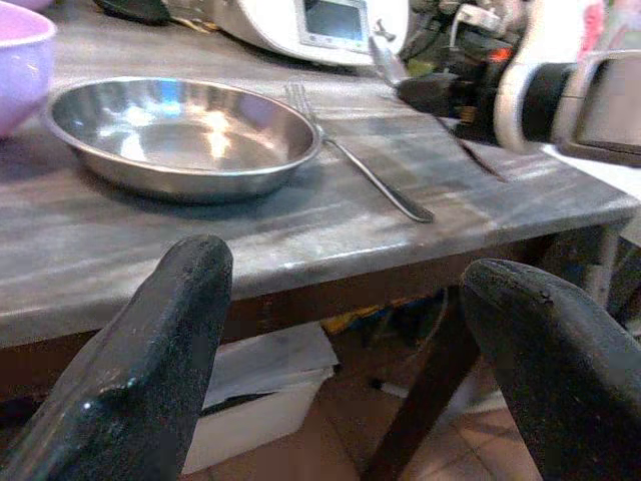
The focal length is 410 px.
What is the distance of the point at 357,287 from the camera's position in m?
0.249

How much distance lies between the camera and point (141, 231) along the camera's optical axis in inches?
7.75

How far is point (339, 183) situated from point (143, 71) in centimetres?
26.1

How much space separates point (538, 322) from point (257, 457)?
88.9 centimetres

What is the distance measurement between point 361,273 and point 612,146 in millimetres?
146

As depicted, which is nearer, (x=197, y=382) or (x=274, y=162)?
(x=197, y=382)

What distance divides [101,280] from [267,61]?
0.469 metres

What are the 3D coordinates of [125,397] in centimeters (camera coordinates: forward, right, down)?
(5.4, -2.7, 2.1)

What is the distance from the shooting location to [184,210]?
0.715 feet

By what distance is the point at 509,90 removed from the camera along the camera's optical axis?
0.237 meters

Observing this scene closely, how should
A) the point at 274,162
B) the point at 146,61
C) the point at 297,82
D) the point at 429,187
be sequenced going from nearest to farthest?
the point at 274,162, the point at 429,187, the point at 146,61, the point at 297,82

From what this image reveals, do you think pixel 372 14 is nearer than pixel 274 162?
No

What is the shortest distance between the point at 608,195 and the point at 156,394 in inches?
17.54

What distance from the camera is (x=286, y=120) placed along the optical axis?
0.961ft

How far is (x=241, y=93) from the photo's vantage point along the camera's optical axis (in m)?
0.301

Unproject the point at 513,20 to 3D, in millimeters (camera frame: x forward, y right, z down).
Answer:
(726, 340, -395)

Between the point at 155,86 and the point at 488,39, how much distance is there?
680mm

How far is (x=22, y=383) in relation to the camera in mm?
176

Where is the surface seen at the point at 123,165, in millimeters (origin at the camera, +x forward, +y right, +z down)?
(193, -96, -35)

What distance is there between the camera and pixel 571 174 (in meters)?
0.415

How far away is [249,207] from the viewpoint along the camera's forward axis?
0.770 ft

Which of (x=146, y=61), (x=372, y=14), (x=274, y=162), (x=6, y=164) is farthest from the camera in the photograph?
(x=372, y=14)

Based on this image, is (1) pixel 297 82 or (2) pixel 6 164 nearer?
(2) pixel 6 164
